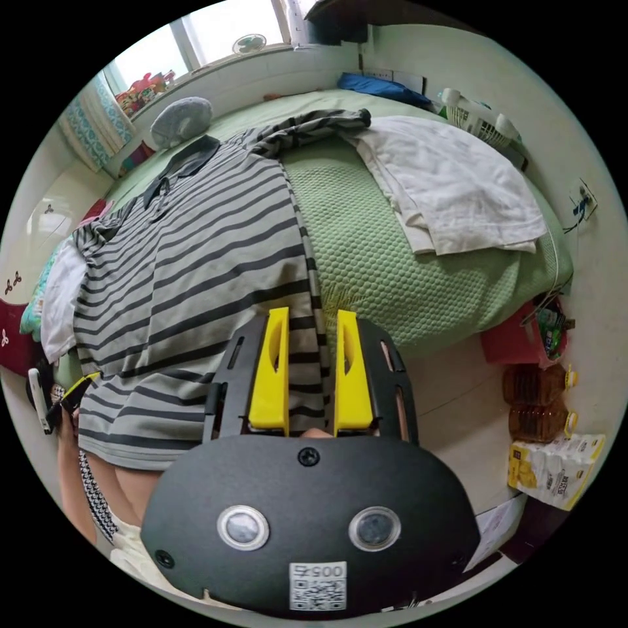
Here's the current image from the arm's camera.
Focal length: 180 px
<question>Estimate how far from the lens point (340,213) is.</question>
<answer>Roughly 18.7 cm.</answer>
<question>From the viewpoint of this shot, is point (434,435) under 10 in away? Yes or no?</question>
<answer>No.</answer>
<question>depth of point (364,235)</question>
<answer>Roughly 17.4 cm.</answer>
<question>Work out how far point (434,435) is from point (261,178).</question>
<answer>Roughly 80.4 cm.</answer>
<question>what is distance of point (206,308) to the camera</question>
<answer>Roughly 16.5 cm.</answer>
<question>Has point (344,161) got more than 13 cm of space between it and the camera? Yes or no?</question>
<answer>Yes.</answer>
